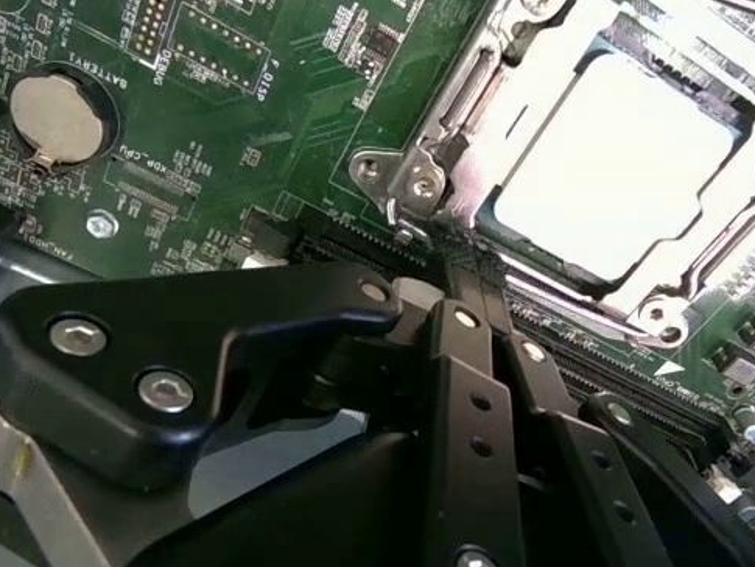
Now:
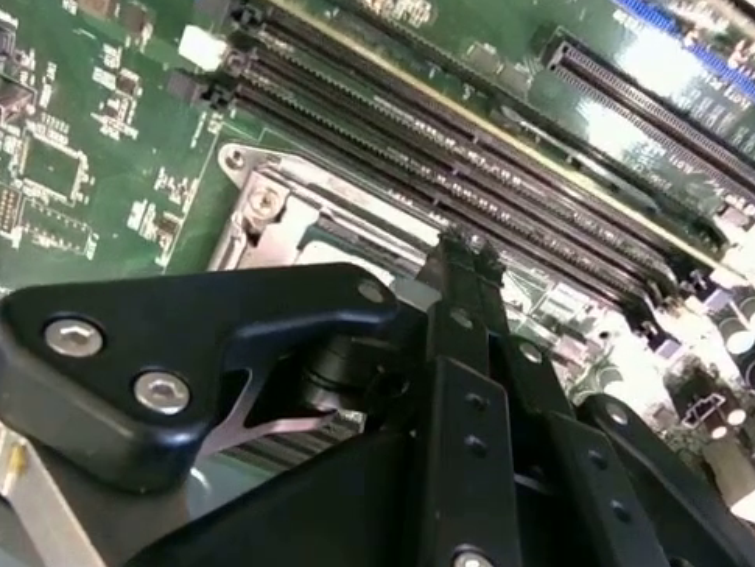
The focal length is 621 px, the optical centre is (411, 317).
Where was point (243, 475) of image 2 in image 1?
hidden
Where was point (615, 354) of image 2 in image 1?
out of view
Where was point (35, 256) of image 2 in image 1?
[182, 97]
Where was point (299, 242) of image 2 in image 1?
[579, 61]
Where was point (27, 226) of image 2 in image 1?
[179, 49]
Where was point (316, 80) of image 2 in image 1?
out of view
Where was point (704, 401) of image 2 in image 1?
out of view
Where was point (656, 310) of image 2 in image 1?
out of view
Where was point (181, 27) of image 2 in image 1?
out of view
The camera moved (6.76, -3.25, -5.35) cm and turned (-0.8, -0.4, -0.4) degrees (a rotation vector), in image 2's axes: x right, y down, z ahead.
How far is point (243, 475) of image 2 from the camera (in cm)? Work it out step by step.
In image 1: hidden, so can't triangulate
Depth ≈ 24.1 cm
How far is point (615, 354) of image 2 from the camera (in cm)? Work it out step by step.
In image 1: out of view, so can't triangulate
Depth ≈ 20.5 cm
